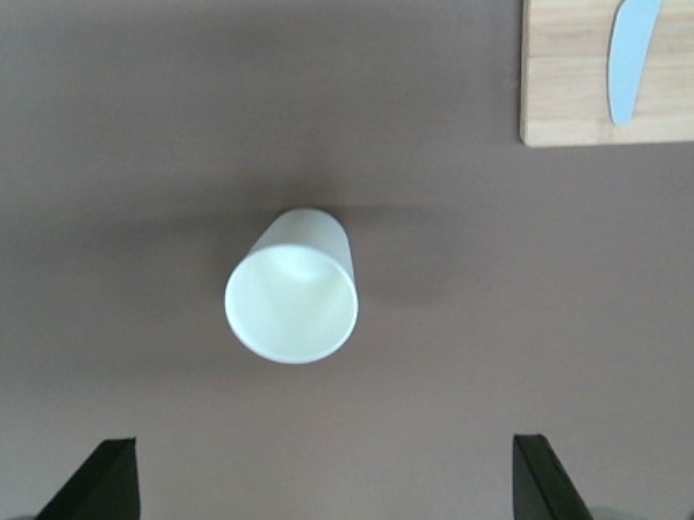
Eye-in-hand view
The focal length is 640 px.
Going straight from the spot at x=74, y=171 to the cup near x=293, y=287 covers 16 cm.
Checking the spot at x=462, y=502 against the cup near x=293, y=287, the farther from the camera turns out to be the spot at x=462, y=502.
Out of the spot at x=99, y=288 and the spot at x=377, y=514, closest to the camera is the spot at x=99, y=288.
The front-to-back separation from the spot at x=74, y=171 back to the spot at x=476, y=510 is 11 cm.
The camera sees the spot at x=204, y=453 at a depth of 52 cm.
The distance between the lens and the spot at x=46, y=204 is 43 cm.
